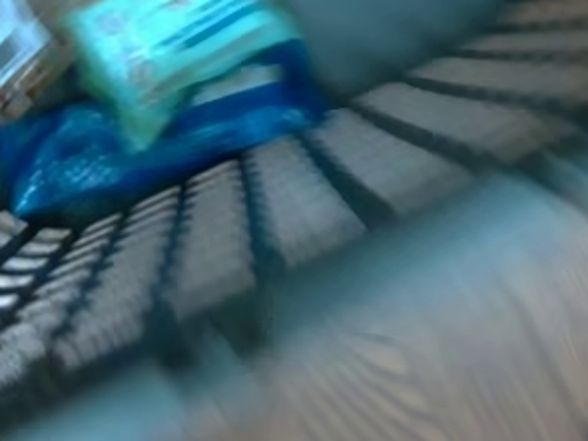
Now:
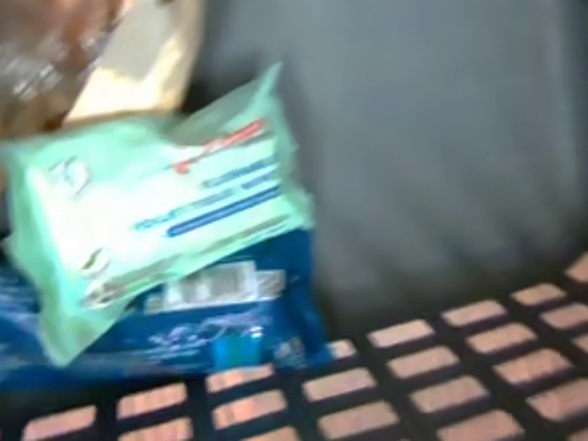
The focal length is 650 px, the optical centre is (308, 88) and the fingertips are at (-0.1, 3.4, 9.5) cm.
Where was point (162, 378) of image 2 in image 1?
[216, 156]
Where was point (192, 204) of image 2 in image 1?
[196, 22]
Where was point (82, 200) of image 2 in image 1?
[122, 34]
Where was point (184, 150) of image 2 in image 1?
out of view
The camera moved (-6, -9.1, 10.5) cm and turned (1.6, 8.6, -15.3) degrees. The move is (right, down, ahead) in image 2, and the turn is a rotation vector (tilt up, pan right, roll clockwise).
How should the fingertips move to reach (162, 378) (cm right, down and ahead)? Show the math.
Same point in image 1: (216, 156)
Lens distortion: small
With the camera's turn undone = (216, 156) rotated by (-1.6, -8.6, 15.3) degrees = (96, 136)
Parallax in y = 136 - 378 = -242 px
Pixels from centre = 136 - 88 = 48 px
Depth = (focal length * move down - pixels from centre * move ahead) / parallax = (650 * (-9.1) - 48 * 10.5) / (-242) = (-5915 - 504) / (-242) = -6419 / (-242) = 26.5 cm
Right of the camera = (x - centre x) * depth / focal length = (162 - 308) * 26.5 / 650 = -6.0 cm
Down from the camera = (y - centre y) * depth / focal length = (378 - 88) * 26.5 / 650 = 11.8 cm
From the fingertips = (right, down, depth) - fingertips = (-6.0, 11.8, 26.5) - (-0.1, 3.4, 9.5) = (-5.9, 8.4, 17.0) cm
If I closed now, would that point be between the fingertips? no
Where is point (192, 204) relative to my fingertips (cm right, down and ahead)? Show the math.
Same point in image 1: (196, 22)
Lens distortion: small
With the camera's turn undone = (196, 22) rotated by (-1.6, -8.6, 15.3) degrees = (114, -3)
Parallax in y = -3 - 204 = -207 px
Pixels from centre = -3 - 88 = -91 px
Depth = (focal length * move down - pixels from centre * move ahead) / parallax = (650 * (-9.1) - (-91) * 10.5) / (-207) = (-5915 - (-955.5)) / (-207) = -4959.5 / (-207) = 24.0 cm
Right of the camera = (x - centre x) * depth / focal length = (192 - 308) * 24.0 / 650 = -4.3 cm
Down from the camera = (y - centre y) * depth / focal length = (204 - 88) * 24.0 / 650 = 4.3 cm
From the fingertips = (right, down, depth) - fingertips = (-4.3, 4.3, 24.0) - (-0.1, 3.4, 9.5) = (-4.2, 0.9, 14.5) cm
If I closed now, would that point be between the fingertips? no
